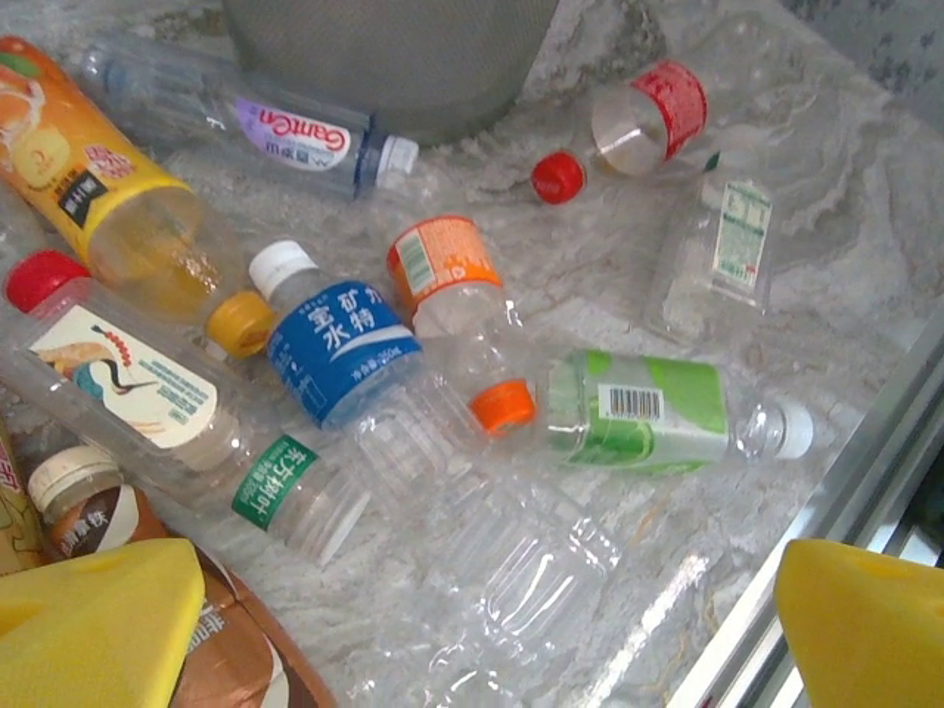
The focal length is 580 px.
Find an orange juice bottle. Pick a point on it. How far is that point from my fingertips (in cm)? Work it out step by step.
Where the fingertips would meet: pixel (487, 572), depth ≈ 9.3 cm
Orange juice bottle: pixel (136, 224), depth ≈ 26.2 cm
Ahead = object depth − fingertip depth = 26.2 − 9.3 = 16.9 cm
Right of the fingertips ≈ -15.8 cm
Down from the fingertips ≈ -9.4 cm
Total distance = √(ahead² + right² + down²) = √(16.9² + (-15.8)² + (-9.4)²) = 25.0 cm
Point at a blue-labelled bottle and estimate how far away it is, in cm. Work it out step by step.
Location: (165, 92)
Edge pixels: (78, 68), (412, 167)
Apparent size = √((412 − 78)² + (167 − 68)²) = 348 px
True size ≈ 19.1 cm
Distance = focal length × true size / apparent size = 580 × 19.1 / 348 = 31.8 cm
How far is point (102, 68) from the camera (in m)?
0.314
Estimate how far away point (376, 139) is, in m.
0.328
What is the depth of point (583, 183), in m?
0.358
